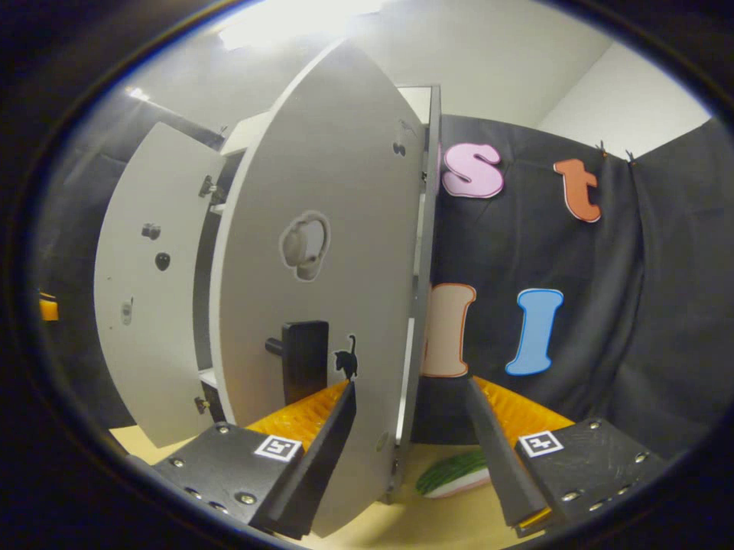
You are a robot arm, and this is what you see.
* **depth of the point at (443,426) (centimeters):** 64
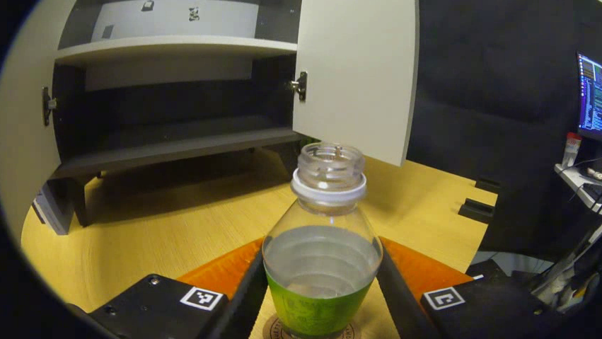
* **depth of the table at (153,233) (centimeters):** 32
